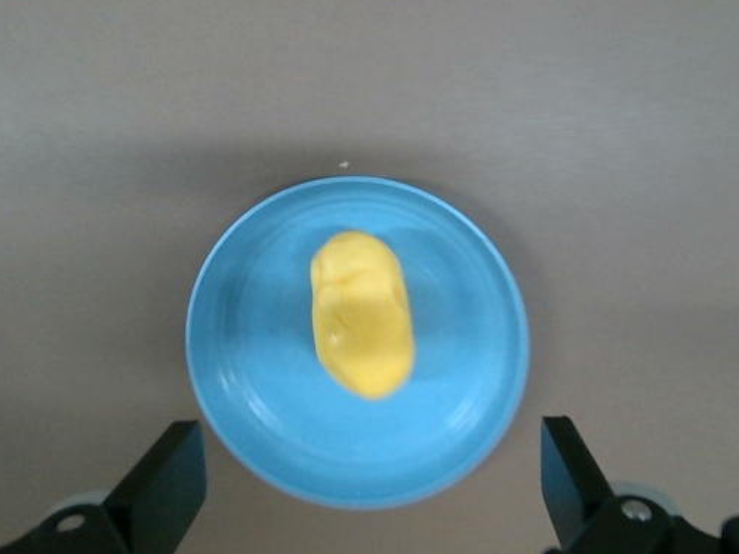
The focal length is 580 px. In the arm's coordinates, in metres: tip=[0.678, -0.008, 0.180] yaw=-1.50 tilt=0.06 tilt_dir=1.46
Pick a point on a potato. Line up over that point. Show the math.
Potato: pixel (362, 314)
Spot straight below the gripper: (404, 299)
Error right in the picture ≈ -0.021 m
Error up in the picture ≈ -0.005 m
Picture right, in the arm's axes = (cos(yaw), sin(yaw)) = (cos(-1.50), sin(-1.50)) = (0.071, -0.997)
Picture up, in the arm's axes = (-sin(yaw), cos(yaw)) = (0.997, 0.071)
Move = error right · picture right + error up · picture up = -0.021 · (0.071, -0.997) + (-0.005) · (0.997, 0.071) = (-0.006, 0.021) m
Goal = tip + move = (0.678, -0.008) + (-0.006, 0.021) = (0.672, 0.013) m
Length of the move = √((-0.006)² + 0.021²) = 0.022 m
Already lined up (within 0.02 m)? 0.022 ≥ 0.02, so no
